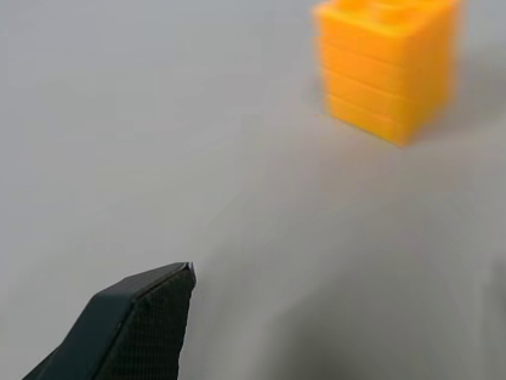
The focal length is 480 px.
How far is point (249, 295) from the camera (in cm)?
12.1
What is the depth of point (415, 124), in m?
0.15
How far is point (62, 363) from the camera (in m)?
0.06
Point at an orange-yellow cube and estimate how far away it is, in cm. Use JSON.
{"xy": [387, 24], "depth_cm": 13.2}
